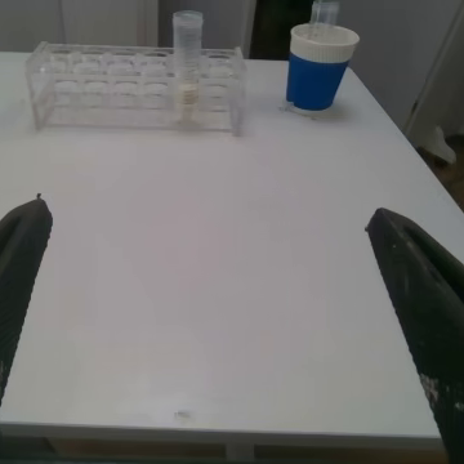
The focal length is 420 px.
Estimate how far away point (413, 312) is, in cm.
9.8
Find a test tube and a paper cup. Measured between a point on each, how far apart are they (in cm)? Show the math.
Test tube: pixel (184, 72), depth ≈ 45.3 cm
Paper cup: pixel (322, 53), depth ≈ 47.0 cm
Difference in the image plane ≈ 15.9 cm
Depth difference = 47.0 − 45.3 = 1.7 cm
Distance = √(difference in the image plane² + depth difference²) = √(15.9² + 1.7²) = 16.0 cm
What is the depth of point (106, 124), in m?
0.487
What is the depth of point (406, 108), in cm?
155.2
